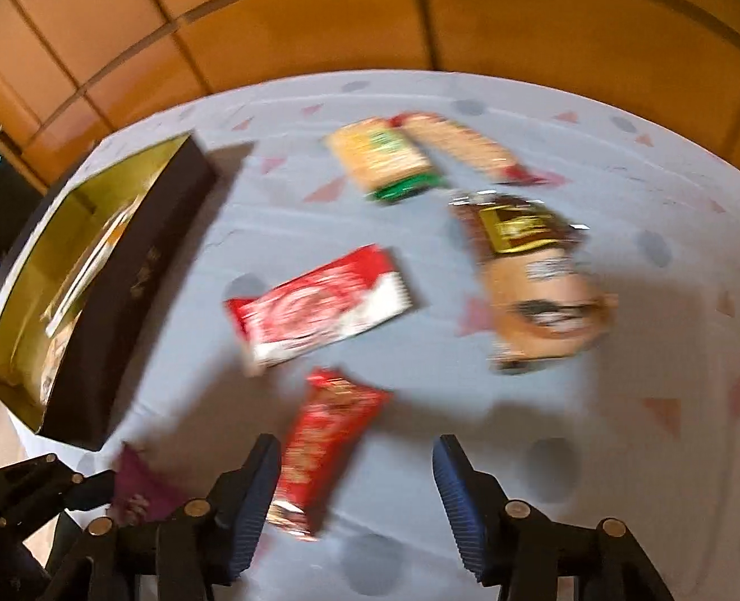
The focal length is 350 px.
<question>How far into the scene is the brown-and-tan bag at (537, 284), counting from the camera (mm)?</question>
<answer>150</answer>
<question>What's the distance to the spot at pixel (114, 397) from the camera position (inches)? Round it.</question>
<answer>8</answer>
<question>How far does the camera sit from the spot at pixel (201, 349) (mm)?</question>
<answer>196</answer>
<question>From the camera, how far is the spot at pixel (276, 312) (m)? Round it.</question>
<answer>0.18</answer>
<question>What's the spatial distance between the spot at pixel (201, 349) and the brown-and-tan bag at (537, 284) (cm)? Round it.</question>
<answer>19</answer>
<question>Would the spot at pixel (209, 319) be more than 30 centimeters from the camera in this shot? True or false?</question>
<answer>False.</answer>
